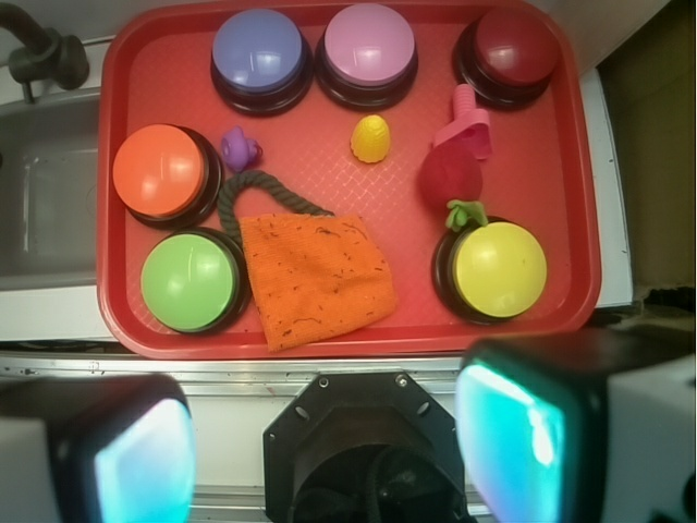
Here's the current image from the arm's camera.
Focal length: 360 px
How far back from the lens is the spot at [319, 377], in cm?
27.9 cm
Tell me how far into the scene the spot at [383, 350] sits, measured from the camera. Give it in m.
0.285 m
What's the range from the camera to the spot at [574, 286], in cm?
29.6 cm
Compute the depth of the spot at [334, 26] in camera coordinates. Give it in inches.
10.7 in
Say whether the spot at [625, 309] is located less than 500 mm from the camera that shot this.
yes
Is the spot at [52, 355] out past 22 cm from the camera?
yes
